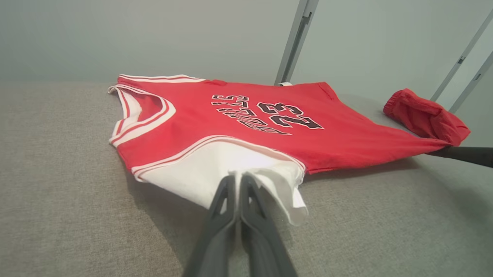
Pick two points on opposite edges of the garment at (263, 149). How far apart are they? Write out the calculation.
Actual span ≈ 35.4 cm
Endpoints: (111, 142), (402, 157)
Span in the image = √((402 − 111)² + (157 − 142)²) = 291 px
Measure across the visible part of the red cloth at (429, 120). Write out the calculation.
Actual span ≈ 14.8 cm
Endpoints: (391, 97), (462, 140)
Span in the image = √((462 − 391)² + (140 − 97)²) = 83 px
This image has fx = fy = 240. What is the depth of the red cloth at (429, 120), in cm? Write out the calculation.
Depth = focal length × actual span / span in the image = 240 × 14.8 / 83 = 42.8 cm
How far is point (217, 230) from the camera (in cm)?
7.6
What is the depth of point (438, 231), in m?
0.257
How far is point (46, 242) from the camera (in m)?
0.155
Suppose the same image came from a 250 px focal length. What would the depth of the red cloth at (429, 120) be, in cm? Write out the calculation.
Depth = focal length × actual span / span in the image = 250 × 14.8 / 83 = 44.6 cm
